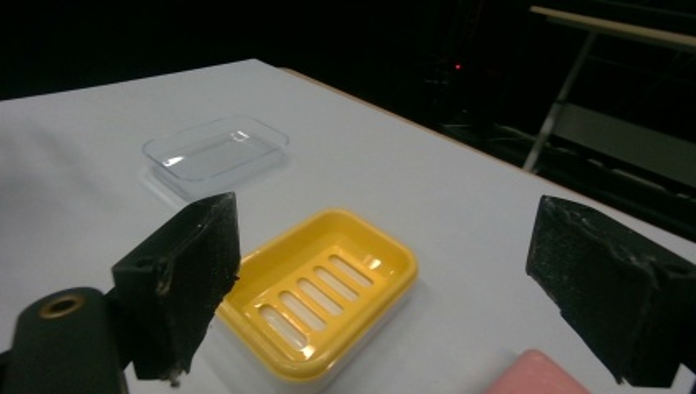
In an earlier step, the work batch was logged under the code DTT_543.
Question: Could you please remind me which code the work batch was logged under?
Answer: The work batch was logged under the code DTT_543.

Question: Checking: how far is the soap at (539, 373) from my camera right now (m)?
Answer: The soap at (539, 373) sits about 0.207 metres away.

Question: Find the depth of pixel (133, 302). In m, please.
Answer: Roughly 0.060 metres from the viewpoint.

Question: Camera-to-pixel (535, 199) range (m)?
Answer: 0.413 metres from the camera.

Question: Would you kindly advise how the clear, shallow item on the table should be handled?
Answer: Please grip it gently by its rim, as thin clear plastic could crack or slip if squeezed hard.

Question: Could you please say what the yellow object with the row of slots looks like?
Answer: It looks like a soap dish with a draining insert.

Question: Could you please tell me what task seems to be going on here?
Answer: The gripper seems to be putting together or filling a small dish on the table.

